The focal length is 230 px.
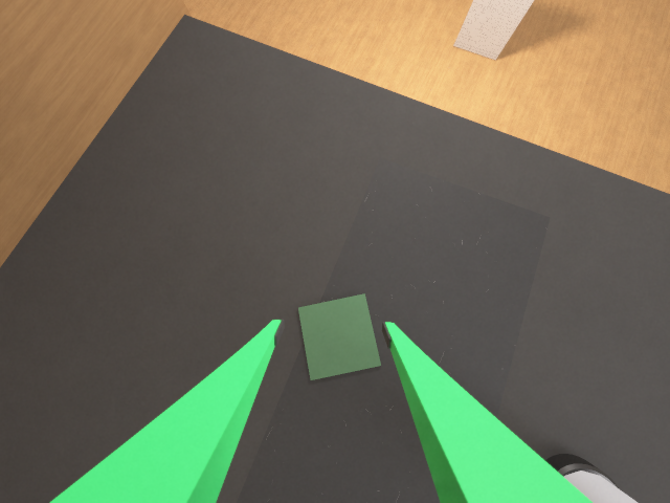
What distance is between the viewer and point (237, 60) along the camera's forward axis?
0.42 m

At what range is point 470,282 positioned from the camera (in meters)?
0.33

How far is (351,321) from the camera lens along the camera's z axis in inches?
12.69

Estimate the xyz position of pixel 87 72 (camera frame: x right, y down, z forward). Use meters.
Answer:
(-0.380, -0.274, 0.356)

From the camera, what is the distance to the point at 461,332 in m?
0.32

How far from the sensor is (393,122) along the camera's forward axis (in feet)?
1.25

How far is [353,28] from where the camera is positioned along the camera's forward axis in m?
1.20

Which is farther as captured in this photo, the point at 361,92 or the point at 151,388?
the point at 361,92

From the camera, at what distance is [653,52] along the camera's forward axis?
1.11 metres

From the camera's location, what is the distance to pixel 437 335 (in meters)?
0.32

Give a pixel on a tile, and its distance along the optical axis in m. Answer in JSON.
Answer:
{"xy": [338, 336], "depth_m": 0.319}

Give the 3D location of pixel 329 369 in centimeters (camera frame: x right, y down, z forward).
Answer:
(-0.8, 15.8, 31.2)

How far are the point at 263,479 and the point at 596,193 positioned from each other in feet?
2.01

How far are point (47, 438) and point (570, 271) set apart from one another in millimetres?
752

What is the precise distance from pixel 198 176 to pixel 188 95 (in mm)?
157

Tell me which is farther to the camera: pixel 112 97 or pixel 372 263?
pixel 112 97

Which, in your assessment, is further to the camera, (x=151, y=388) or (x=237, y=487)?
(x=151, y=388)

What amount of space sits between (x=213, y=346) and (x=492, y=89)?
1508mm
